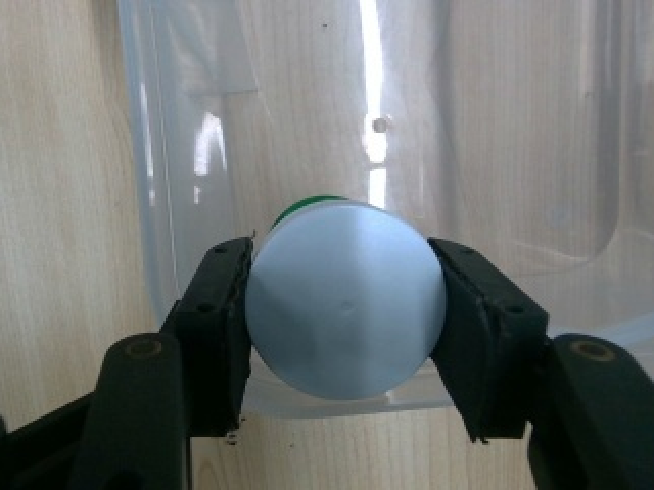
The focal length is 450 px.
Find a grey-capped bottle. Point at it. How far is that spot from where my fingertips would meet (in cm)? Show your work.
Where the fingertips would meet: pixel (334, 270), depth: about 11.2 cm
Grey-capped bottle: pixel (348, 311), depth: about 8.7 cm
Ahead = object depth - fingertip depth = 8.7 - 11.2 = -2.5 cm
Right of the fingertips: about 0.1 cm
Down from the fingertips: about 0.7 cm
Total distance = sqrt(ahead^2 + right^2 + down^2) = sqrt((-2.5)^2 + 0.1^2 + 0.7^2) = 2.6 cm
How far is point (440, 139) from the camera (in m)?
0.197
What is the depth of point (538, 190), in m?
0.200
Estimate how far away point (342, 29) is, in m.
0.190
